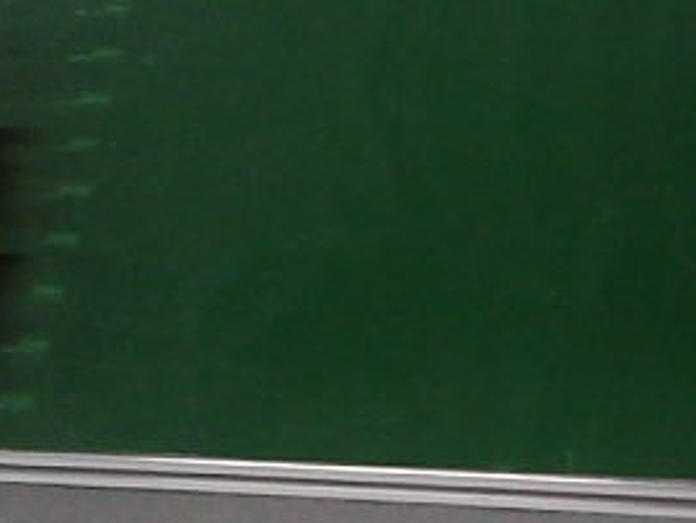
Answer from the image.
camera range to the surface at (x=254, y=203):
32 cm.
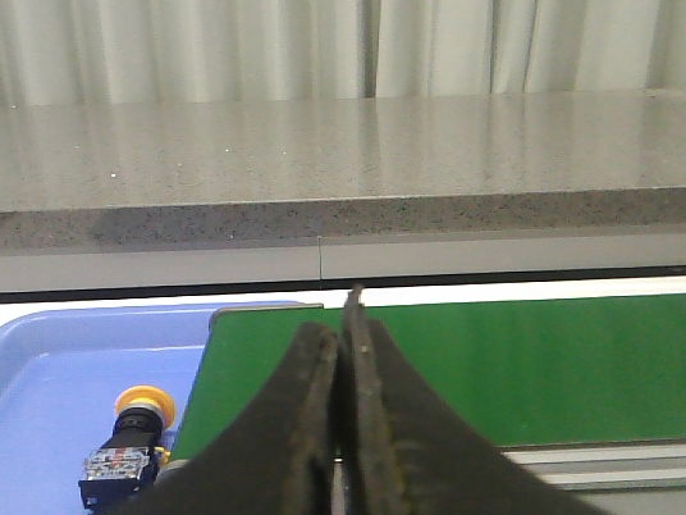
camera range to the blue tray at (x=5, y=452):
41 cm.
